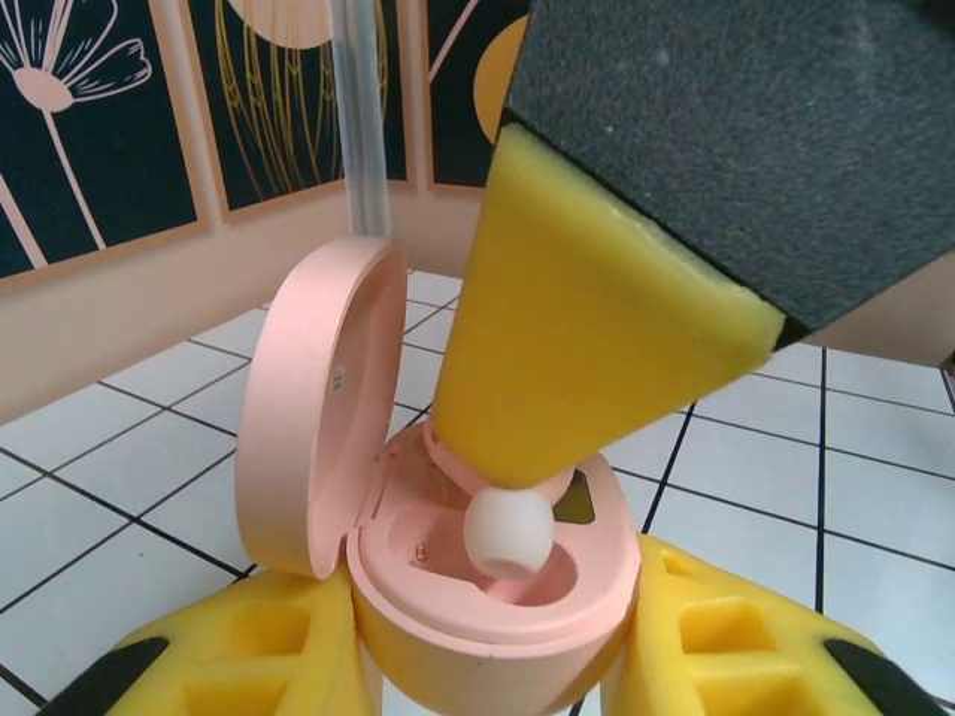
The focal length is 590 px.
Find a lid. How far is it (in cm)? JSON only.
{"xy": [323, 376], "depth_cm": 5.8}
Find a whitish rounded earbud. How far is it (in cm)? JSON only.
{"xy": [509, 522], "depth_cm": 7.1}
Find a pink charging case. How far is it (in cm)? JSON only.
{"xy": [458, 634], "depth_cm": 6.4}
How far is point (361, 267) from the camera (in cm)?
7.1
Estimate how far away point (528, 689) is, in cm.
6.6
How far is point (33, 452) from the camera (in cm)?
45.0
